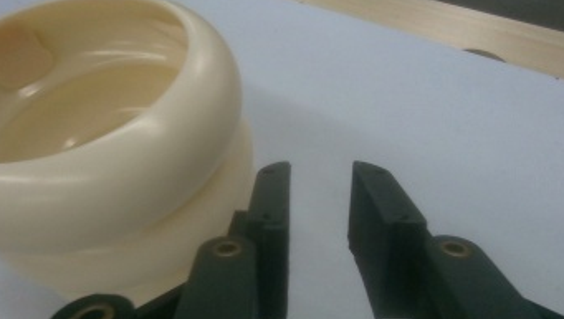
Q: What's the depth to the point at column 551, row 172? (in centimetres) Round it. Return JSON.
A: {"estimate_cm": 20}
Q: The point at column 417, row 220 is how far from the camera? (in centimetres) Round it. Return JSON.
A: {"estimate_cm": 7}
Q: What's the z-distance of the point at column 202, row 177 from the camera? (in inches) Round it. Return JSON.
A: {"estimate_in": 4}
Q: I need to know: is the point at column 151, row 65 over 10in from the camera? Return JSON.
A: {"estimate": false}
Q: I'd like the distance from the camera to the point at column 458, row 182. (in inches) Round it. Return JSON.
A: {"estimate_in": 8}
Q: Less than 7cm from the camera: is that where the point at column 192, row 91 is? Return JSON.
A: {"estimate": false}
